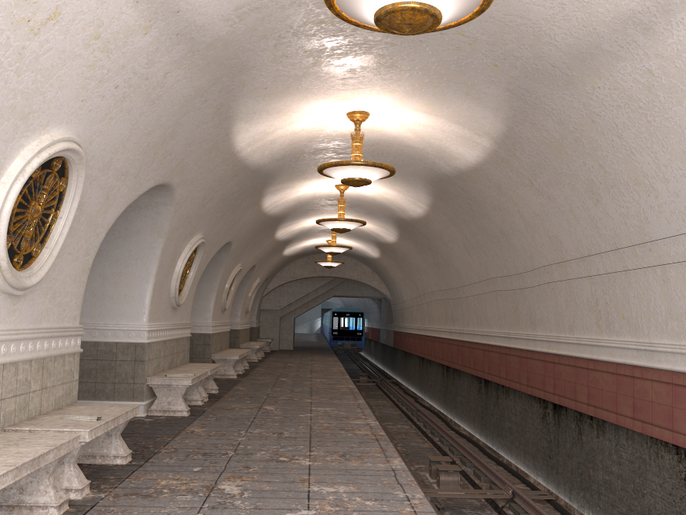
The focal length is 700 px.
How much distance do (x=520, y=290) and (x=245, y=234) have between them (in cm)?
626

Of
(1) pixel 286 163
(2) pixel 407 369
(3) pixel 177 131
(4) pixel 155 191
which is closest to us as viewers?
(3) pixel 177 131

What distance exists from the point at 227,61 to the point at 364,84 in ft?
6.83

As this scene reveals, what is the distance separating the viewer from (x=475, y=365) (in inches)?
562

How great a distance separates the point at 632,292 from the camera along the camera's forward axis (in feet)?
23.7

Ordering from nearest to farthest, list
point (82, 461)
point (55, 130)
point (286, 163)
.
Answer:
point (55, 130) < point (82, 461) < point (286, 163)

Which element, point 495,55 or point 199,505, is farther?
point 495,55

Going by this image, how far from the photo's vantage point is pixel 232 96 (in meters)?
7.15

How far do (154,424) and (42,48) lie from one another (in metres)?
5.51

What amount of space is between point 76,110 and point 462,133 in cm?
512

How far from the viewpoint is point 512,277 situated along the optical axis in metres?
11.3

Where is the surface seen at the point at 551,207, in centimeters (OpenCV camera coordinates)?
(255, -61, 855)

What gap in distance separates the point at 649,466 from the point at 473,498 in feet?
11.1

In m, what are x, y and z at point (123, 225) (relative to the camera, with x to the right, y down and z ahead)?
(-2.83, -0.42, 8.99)

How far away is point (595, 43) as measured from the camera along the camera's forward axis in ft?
17.8

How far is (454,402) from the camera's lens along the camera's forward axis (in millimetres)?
16725

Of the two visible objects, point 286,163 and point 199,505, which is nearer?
point 199,505

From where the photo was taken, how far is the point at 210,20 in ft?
17.6

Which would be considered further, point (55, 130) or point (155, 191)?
point (155, 191)

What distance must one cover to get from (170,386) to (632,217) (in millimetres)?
6119

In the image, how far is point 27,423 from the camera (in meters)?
5.24

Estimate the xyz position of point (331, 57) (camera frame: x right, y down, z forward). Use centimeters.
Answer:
(-12, -200, 702)

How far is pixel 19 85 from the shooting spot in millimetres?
4160
